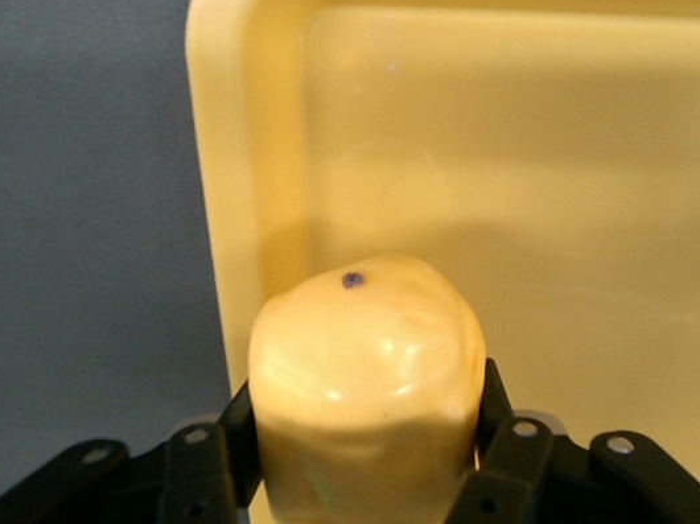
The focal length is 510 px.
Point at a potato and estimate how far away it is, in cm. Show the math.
Pixel: (366, 380)
Opposite edges: (248, 390), (482, 390)
Apparent size = 482 - 248 = 234 px
Actual size ≈ 5.9 cm
Depth = focal length · actual size / apparent size = 510 · 5.9 / 234 = 12.9 cm
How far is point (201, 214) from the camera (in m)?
0.18
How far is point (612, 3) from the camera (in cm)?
14.6
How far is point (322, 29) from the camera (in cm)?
15.4
